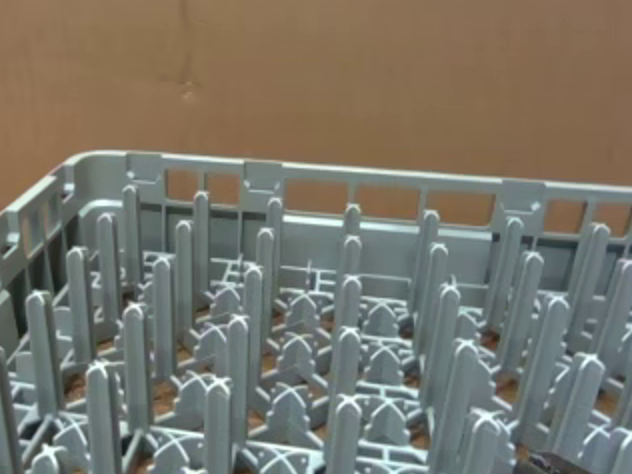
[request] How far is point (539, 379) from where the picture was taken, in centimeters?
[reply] 35.6
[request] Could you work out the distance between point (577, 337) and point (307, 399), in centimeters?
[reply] 19.9
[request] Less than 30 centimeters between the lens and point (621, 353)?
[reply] no
